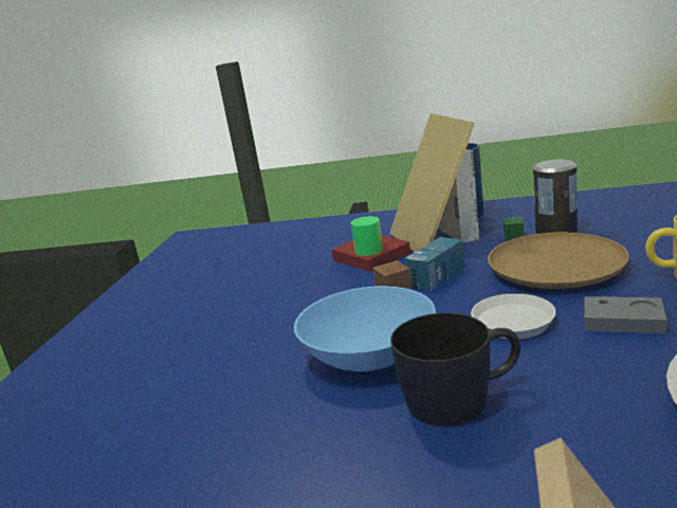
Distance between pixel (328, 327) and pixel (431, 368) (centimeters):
24.1 cm
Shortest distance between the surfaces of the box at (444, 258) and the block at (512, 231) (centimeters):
12.6 cm
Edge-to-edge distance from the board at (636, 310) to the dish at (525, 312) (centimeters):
3.3 cm
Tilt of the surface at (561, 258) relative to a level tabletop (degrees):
0 degrees
